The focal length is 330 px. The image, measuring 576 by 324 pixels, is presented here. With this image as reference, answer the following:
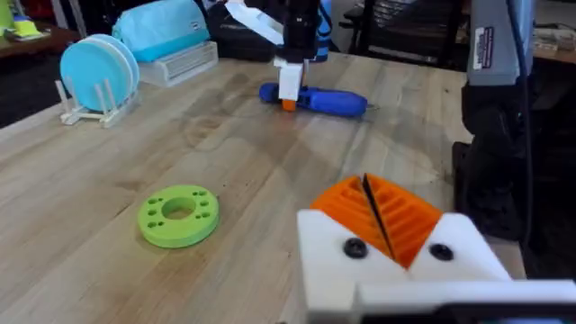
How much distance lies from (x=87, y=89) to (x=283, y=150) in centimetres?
36.4

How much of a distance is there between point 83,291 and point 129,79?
37.7 cm

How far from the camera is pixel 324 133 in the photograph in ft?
1.875

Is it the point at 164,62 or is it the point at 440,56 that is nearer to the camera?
the point at 164,62

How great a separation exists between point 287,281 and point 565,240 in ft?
4.783

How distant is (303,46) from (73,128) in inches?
16.34

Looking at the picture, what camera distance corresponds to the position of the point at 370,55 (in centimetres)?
178.9

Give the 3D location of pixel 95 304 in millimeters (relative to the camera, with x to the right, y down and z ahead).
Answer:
(-177, 130, 305)

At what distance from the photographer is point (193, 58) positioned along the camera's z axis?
760 millimetres

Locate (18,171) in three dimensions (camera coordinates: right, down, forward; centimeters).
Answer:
(-37.4, 0.9, 45.8)

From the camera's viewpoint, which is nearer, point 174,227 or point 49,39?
point 174,227

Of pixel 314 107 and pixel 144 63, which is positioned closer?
pixel 314 107

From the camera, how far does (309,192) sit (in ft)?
1.461

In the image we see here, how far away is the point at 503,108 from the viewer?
373 millimetres

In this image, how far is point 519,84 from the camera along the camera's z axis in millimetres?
355

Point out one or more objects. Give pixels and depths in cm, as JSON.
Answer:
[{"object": "lime-green disc", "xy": [178, 214], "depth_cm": 39.7}, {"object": "screwdriver", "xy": [328, 99], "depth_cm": 60.4}]

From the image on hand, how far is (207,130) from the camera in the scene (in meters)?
0.565

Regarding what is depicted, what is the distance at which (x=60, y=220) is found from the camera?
38.8cm
